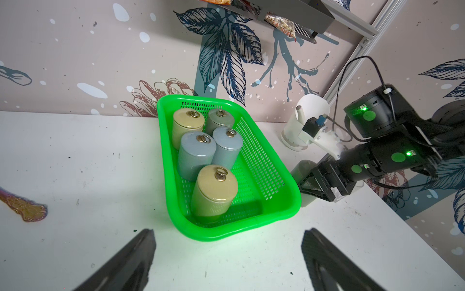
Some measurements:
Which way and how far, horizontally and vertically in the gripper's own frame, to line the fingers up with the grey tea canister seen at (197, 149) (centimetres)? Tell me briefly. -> The gripper should go 6.7 cm left and 7.9 cm down.
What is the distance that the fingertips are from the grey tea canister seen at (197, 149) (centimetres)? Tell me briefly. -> About 26.1 cm from the grey tea canister seen at (197, 149).
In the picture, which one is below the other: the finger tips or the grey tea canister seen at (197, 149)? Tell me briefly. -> In the picture, the finger tips are below the grey tea canister seen at (197, 149).
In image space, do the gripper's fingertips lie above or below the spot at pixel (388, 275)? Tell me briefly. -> In the shot, the gripper's fingertips are above the spot at pixel (388, 275).
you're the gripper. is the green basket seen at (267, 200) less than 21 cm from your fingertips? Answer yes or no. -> No
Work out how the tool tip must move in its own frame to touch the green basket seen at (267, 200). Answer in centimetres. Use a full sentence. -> It's 9.1 cm right, 20.7 cm down and 23.0 cm forward in the gripper's frame.
